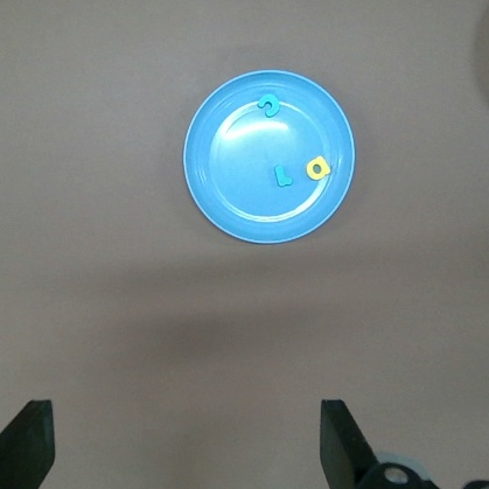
(1) What's the minimum gripper opening that fits around the blue plate in cm? Digits only.
Solution: 19.7
